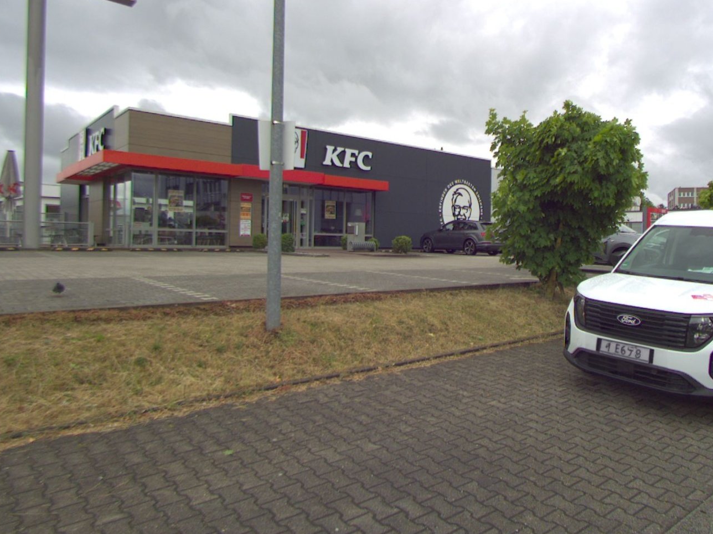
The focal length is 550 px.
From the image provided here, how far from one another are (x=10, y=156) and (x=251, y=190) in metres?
11.3

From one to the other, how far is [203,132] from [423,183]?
12.4 m

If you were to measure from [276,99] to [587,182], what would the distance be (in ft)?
14.8

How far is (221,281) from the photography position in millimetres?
9371

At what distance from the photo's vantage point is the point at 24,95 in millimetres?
19457

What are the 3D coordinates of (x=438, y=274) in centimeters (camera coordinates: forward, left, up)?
(1181, -178, -16)

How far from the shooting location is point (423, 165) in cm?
3062

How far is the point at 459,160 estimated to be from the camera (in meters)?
32.4

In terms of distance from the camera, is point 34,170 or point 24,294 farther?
point 34,170

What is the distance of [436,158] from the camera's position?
103 feet

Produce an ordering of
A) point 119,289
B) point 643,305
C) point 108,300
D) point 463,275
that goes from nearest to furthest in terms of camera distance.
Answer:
1. point 643,305
2. point 108,300
3. point 119,289
4. point 463,275

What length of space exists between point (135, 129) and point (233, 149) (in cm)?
388

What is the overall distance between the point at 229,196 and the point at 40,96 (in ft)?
24.7

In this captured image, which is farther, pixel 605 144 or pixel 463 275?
pixel 463 275

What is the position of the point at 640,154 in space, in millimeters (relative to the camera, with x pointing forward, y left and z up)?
(7715, -4233, 1605)

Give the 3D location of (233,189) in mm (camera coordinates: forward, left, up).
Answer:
(24394, 5257, 3249)

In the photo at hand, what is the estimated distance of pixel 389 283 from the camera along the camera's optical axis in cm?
936

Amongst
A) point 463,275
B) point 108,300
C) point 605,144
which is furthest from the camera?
point 463,275

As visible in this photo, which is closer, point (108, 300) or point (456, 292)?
point (108, 300)

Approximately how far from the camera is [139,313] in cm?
567

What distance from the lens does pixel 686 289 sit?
4463 mm

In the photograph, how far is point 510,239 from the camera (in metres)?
8.28

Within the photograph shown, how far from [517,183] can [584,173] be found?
1091 mm
